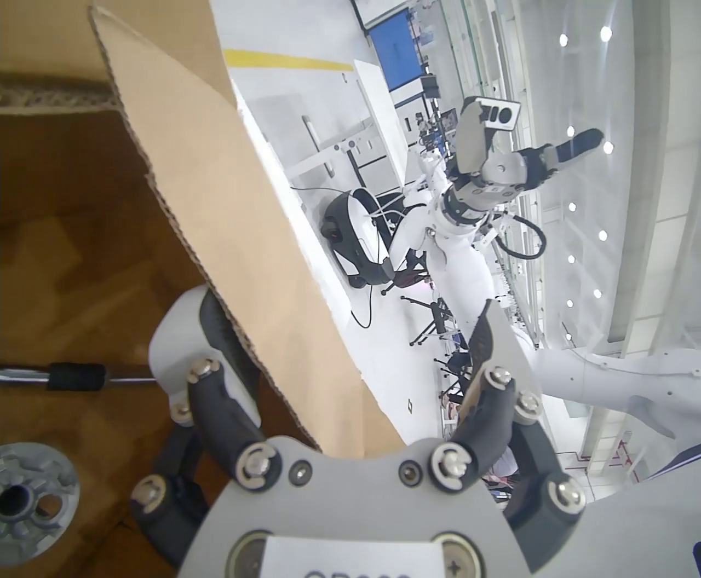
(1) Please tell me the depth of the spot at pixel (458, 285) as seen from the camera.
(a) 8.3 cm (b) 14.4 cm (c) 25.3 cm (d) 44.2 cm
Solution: d
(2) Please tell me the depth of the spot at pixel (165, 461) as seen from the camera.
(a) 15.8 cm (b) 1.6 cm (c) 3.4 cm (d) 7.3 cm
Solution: d
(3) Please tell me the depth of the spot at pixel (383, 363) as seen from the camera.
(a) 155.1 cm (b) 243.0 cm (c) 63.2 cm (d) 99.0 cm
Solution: b
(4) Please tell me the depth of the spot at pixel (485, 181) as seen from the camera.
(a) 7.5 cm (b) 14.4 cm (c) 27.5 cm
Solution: c
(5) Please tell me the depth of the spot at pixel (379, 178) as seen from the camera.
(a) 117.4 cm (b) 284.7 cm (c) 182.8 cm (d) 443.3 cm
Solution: b
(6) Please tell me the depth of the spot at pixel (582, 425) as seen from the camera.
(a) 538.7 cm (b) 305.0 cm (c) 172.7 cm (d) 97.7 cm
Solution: a
